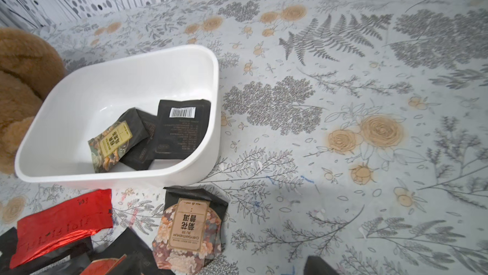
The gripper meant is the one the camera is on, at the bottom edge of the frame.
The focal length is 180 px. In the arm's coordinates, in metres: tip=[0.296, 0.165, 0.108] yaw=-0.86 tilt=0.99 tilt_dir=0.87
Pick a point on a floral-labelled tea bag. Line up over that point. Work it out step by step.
Floral-labelled tea bag: at (187, 242)
Where the gripper would land: (245, 268)
Gap right in the image ~ -0.058 m
Gap up in the image ~ 0.021 m
Image right, in the arm's axes = (cos(yaw), sin(yaw)) = (cos(-0.86), sin(-0.86)) = (0.652, -0.758)
Image up, in the arm's axes = (-sin(yaw), cos(yaw)) = (0.758, 0.652)
Move = gap right * image right + gap up * image up = -0.058 * (0.652, -0.758) + 0.021 * (0.758, 0.652) = (-0.022, 0.058) m
Target = tip + move = (0.296, 0.165) + (-0.022, 0.058) = (0.274, 0.223) m
Distance to move = sqrt((-0.022)**2 + 0.058**2) = 0.062 m
Lined up before moving (within 0.02 m)? 0.062 >= 0.02, so no
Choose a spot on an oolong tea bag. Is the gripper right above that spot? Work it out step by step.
Oolong tea bag: at (110, 145)
Where the gripper would land: (245, 268)
Gap right in the image ~ -0.184 m
Gap up in the image ~ 0.143 m
Image right, in the arm's axes = (cos(yaw), sin(yaw)) = (cos(-0.86), sin(-0.86)) = (0.652, -0.758)
Image up, in the arm's axes = (-sin(yaw), cos(yaw)) = (0.758, 0.652)
Move = gap right * image right + gap up * image up = -0.184 * (0.652, -0.758) + 0.143 * (0.758, 0.652) = (-0.012, 0.233) m
Target = tip + move = (0.296, 0.165) + (-0.012, 0.233) = (0.284, 0.398) m
Distance to move = sqrt((-0.012)**2 + 0.233**2) = 0.233 m
Lined up (within 0.02 m)? 0.233 >= 0.02, so no
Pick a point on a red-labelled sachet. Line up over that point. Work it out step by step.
Red-labelled sachet: at (72, 221)
Where the gripper would land: (245, 268)
Gap right in the image ~ -0.191 m
Gap up in the image ~ 0.042 m
Image right, in the arm's axes = (cos(yaw), sin(yaw)) = (cos(-0.86), sin(-0.86)) = (0.652, -0.758)
Image up, in the arm's axes = (-sin(yaw), cos(yaw)) = (0.758, 0.652)
Move = gap right * image right + gap up * image up = -0.191 * (0.652, -0.758) + 0.042 * (0.758, 0.652) = (-0.093, 0.172) m
Target = tip + move = (0.296, 0.165) + (-0.093, 0.172) = (0.203, 0.337) m
Distance to move = sqrt((-0.093)**2 + 0.172**2) = 0.196 m
Lined up before moving (within 0.02 m)? 0.196 >= 0.02, so no
